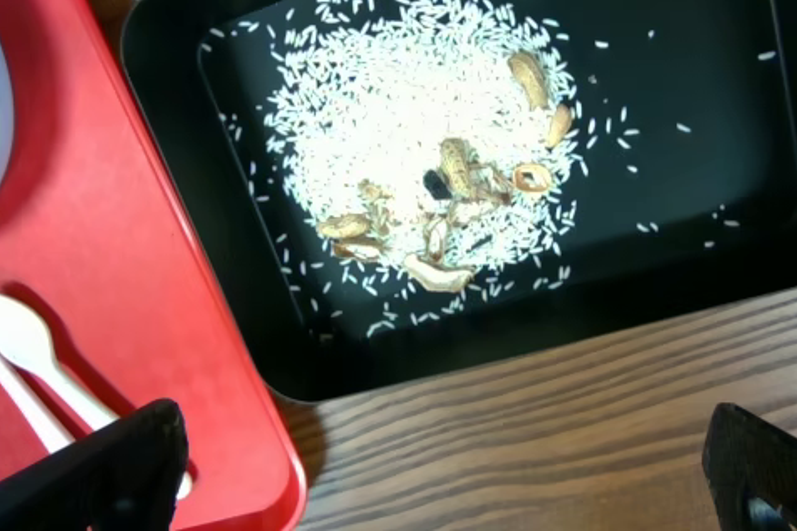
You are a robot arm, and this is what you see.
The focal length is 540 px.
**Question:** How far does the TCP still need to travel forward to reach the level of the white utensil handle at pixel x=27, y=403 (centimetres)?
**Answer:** 16.3 centimetres

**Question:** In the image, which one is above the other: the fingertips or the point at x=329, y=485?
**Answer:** The fingertips

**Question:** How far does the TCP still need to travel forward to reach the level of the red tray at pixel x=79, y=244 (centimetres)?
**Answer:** 18.0 centimetres

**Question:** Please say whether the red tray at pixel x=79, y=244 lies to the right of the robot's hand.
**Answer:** No

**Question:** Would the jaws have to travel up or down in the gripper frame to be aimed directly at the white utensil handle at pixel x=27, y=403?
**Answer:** Down

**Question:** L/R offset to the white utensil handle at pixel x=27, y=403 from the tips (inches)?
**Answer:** Left: 9.4 inches

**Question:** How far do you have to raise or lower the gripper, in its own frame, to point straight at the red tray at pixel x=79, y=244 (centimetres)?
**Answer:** Down: 5.3 centimetres

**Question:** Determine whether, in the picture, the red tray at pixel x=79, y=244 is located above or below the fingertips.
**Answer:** Above

